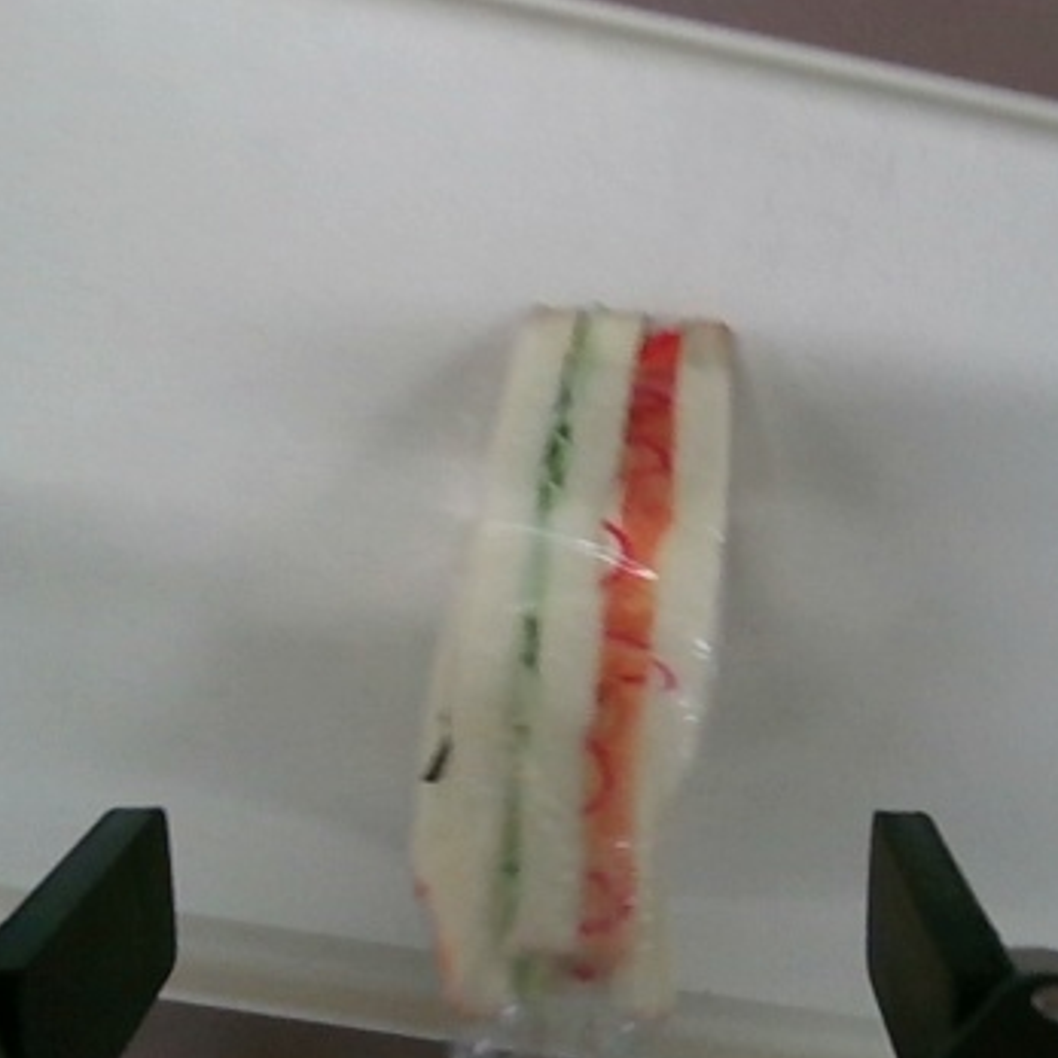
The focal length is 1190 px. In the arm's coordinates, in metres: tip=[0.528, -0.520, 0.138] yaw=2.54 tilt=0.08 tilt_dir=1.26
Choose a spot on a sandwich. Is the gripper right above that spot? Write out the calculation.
Sandwich: at (583, 650)
Where the gripper would land: (543, 653)
Error right in the picture ~ 0.008 m
Error up in the picture ~ 0.001 m
Picture right, in the arm's axes = (cos(yaw), sin(yaw)) = (cos(2.54), sin(2.54)) = (-0.824, 0.566)
Picture up, in the arm's axes = (-sin(yaw), cos(yaw)) = (-0.566, -0.824)
Move = error right * picture right + error up * picture up = 0.008 * (-0.824, 0.566) + 0.001 * (-0.566, -0.824) = (-0.007, 0.004) m
Target = tip + move = (0.528, -0.520) + (-0.007, 0.004) = (0.521, -0.516) m
Distance to move = sqrt((-0.007)**2 + 0.004**2) = 0.008 m
Lined up (within 0.02 m)? 0.008 < 0.02, so yes
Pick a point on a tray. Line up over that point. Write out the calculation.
Tray: at (96, 312)
Where the gripper would land: (543, 653)
Error right in the picture ~ -0.105 m
Error up in the picture ~ 0.057 m
Picture right, in the arm's axes = (cos(yaw), sin(yaw)) = (cos(2.54), sin(2.54)) = (-0.824, 0.566)
Picture up, in the arm's axes = (-sin(yaw), cos(yaw)) = (-0.566, -0.824)
Move = error right * picture right + error up * picture up = -0.105 * (-0.824, 0.566) + 0.057 * (-0.566, -0.824) = (0.054, -0.106) m
Target = tip + move = (0.528, -0.520) + (0.054, -0.106) = (0.582, -0.626) m
Distance to move = sqrt(0.054**2 + (-0.106)**2) = 0.119 m
Lined up before the move (within 0.02 m)? 0.119 >= 0.02, so no
